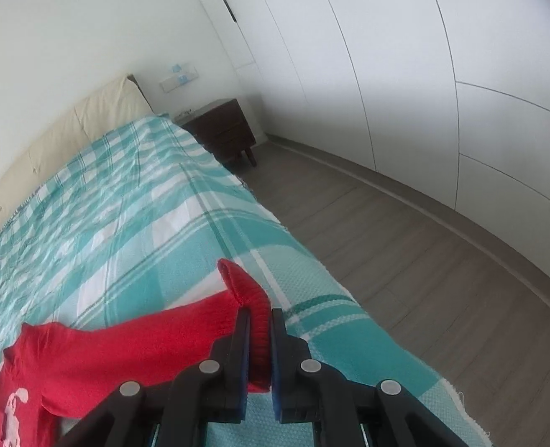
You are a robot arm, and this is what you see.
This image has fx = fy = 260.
**Question:** depth from camera for the point at [111, 183]
a. 150.7 centimeters
b. 464.6 centimeters
c. 85.8 centimeters
d. 264.6 centimeters
**Answer:** c

**Question:** Depth check: which is nearer the camera, the point at [395, 256] or the point at [318, 356]?
a. the point at [395, 256]
b. the point at [318, 356]
**Answer:** b

**Question:** Quick one: the point at [296, 120] or the point at [279, 352], which is farther out from the camera?
a. the point at [279, 352]
b. the point at [296, 120]
**Answer:** b

